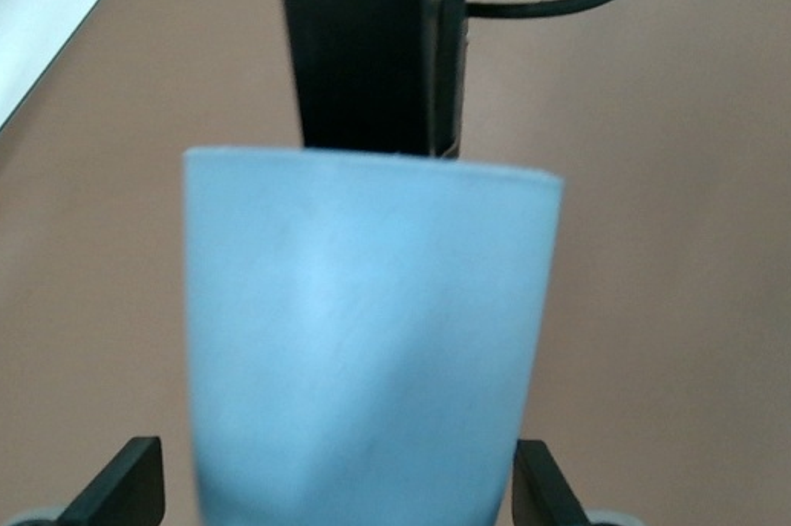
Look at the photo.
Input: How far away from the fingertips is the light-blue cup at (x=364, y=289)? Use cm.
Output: around 7.8cm
